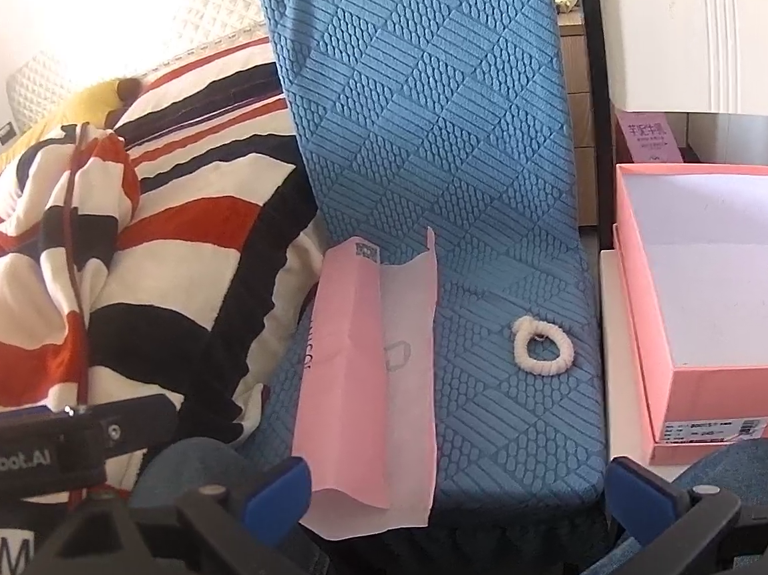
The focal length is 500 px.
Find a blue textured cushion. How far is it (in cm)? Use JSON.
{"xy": [419, 63], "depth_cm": 49.7}
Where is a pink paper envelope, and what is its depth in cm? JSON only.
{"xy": [363, 421], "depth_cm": 41.1}
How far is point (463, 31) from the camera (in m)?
0.468
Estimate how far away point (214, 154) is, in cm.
67.9
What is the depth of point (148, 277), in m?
0.446
